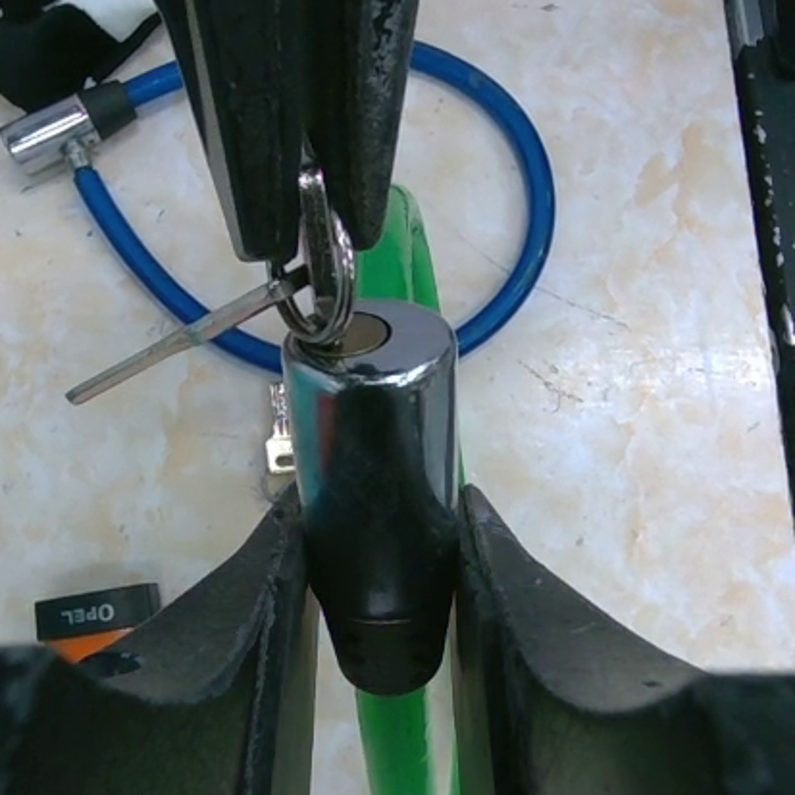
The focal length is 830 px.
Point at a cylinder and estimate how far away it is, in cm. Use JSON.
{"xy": [370, 385], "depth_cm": 9.2}
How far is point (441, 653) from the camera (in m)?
0.12
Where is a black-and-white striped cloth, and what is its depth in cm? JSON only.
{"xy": [35, 4], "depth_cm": 41.2}
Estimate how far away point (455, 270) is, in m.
0.37
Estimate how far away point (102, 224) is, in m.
0.38
